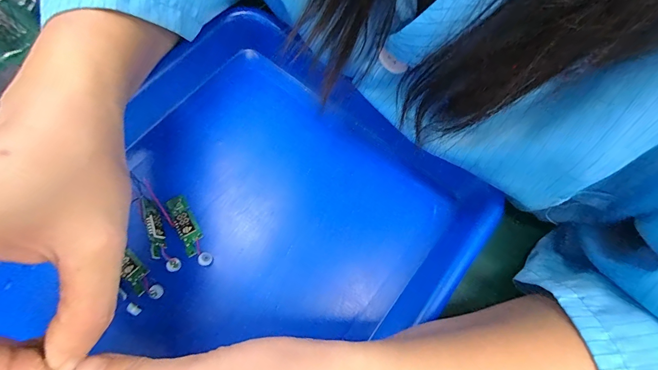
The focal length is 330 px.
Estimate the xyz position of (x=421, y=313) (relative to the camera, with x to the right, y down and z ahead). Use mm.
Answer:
(53, 73, 187)

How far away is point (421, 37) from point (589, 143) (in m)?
0.084

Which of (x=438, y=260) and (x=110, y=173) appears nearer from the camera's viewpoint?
(x=110, y=173)

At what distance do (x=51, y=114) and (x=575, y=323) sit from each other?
242mm

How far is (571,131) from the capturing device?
0.136 m

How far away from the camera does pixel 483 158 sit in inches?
6.79

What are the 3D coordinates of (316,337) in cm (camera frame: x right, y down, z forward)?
(-0.8, 9.6, 20.8)

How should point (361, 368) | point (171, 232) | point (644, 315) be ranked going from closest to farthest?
point (361, 368) → point (644, 315) → point (171, 232)

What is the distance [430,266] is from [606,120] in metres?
0.120

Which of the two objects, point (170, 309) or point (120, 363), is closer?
point (120, 363)

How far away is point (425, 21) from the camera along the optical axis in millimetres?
143

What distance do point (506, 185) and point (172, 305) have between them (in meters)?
0.207

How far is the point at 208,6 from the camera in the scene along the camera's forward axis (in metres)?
0.223

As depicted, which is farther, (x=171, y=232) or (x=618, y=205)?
(x=171, y=232)

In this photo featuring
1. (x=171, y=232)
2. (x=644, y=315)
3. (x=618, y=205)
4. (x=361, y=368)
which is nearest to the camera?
(x=361, y=368)

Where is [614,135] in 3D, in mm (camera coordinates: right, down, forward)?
(114, -20, 130)

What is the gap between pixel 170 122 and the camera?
24.2 centimetres

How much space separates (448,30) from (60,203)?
0.165 metres

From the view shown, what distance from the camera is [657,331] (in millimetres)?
142

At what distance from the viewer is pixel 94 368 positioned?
129 mm

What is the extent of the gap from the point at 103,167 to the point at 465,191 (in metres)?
0.201

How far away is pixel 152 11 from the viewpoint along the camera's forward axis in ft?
0.612

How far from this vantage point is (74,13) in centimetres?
16.4
